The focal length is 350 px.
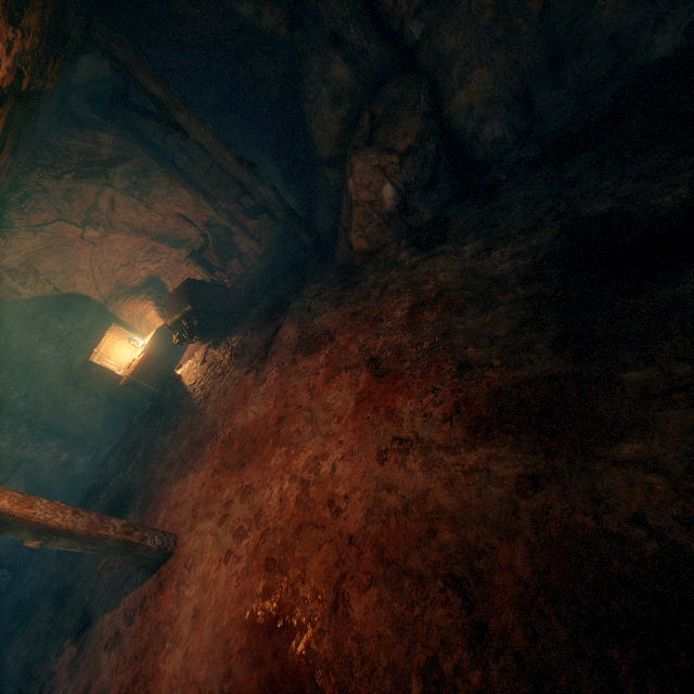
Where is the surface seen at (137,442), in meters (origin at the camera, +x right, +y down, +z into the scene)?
(-4.67, 2.13, 7.72)

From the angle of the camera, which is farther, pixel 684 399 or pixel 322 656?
pixel 322 656

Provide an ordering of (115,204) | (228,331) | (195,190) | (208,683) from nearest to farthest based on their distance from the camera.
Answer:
(208,683) < (228,331) < (195,190) < (115,204)

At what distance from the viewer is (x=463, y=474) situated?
2363 mm

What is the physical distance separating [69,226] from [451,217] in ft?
34.3

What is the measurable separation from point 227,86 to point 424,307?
289 inches

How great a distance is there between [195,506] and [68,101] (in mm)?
8815

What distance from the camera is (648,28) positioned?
3322mm

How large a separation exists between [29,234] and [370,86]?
9687 mm

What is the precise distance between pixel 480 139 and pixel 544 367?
3.32 m

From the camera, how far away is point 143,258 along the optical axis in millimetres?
11453

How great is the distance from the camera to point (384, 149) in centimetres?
432

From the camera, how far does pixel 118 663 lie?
3.88 metres

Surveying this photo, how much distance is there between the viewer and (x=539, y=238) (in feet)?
10.4

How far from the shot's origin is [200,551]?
3.96m

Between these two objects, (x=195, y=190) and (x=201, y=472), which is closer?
(x=201, y=472)

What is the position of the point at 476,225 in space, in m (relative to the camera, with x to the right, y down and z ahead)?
(1.42, -1.34, 3.80)

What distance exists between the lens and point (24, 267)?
9719 millimetres

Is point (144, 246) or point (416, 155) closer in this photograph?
point (416, 155)

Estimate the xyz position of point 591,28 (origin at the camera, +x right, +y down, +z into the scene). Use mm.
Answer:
(2548, -3316, 3615)

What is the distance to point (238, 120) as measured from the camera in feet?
27.4

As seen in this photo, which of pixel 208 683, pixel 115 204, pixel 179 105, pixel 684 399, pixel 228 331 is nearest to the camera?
pixel 684 399

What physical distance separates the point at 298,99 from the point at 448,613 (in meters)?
7.66
